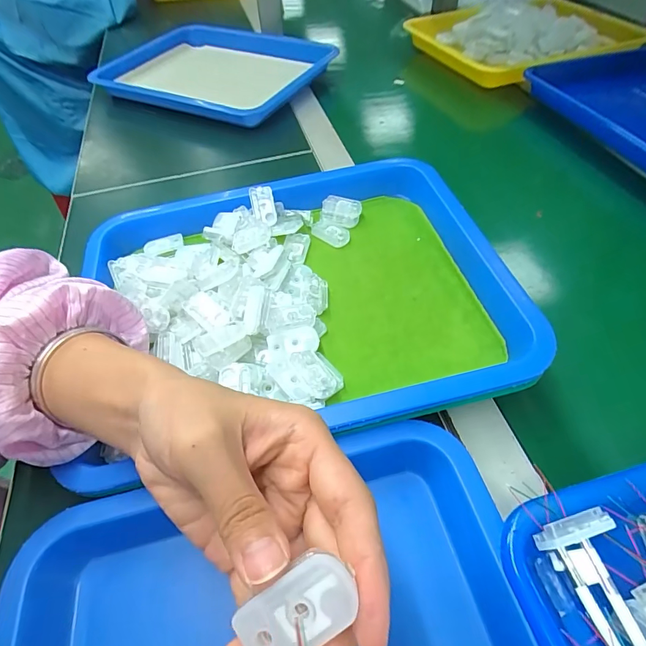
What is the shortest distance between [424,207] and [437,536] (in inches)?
11.64

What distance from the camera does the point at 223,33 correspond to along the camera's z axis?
0.734 metres

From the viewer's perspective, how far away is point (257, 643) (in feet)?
0.388

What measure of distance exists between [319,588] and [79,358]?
0.175 m

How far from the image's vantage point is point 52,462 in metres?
0.229

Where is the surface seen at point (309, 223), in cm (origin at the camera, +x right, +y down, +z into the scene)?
(-1.3, -9.6, 38.6)

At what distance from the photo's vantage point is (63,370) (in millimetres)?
218

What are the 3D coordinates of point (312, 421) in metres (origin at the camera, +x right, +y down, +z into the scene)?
(-0.004, 0.039, 0.161)

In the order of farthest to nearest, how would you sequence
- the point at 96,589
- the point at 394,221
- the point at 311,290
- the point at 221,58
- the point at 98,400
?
the point at 221,58
the point at 394,221
the point at 311,290
the point at 96,589
the point at 98,400

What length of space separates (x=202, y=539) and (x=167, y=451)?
1.89 inches

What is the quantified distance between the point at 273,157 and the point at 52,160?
0.972 m

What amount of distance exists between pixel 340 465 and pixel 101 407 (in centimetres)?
12.6

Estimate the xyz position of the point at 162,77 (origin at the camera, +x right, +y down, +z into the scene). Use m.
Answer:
(-0.297, -0.454, 0.743)

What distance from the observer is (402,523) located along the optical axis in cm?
24.7

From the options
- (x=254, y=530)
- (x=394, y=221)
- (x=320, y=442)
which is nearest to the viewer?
(x=254, y=530)

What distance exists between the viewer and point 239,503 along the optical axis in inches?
5.39

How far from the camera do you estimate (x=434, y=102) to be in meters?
0.709

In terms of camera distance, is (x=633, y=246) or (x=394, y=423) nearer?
(x=394, y=423)

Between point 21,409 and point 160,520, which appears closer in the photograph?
point 21,409

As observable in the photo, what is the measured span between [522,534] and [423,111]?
2.456 ft

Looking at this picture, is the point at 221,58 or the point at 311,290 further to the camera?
the point at 221,58

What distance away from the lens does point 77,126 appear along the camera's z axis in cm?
101.7

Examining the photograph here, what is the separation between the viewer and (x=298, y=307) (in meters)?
0.311
